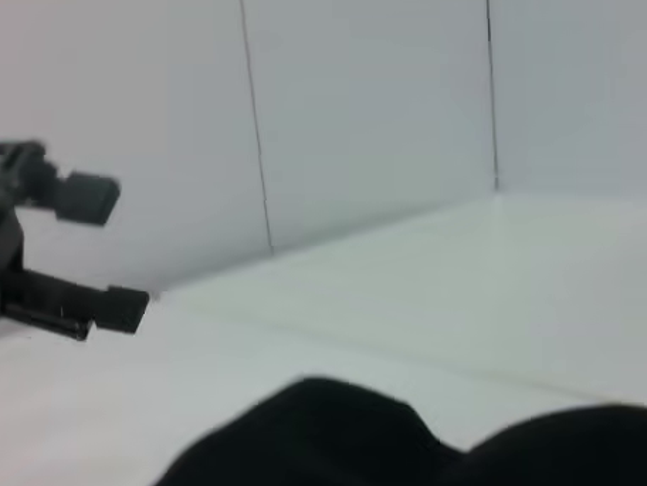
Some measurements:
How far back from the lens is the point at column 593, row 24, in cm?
106.2 cm
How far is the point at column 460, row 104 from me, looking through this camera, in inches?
46.5 in
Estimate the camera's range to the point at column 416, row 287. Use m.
0.834 m
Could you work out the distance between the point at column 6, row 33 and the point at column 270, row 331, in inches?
14.5 in
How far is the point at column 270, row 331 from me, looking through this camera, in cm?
74.1 cm
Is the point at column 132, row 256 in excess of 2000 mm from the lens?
No
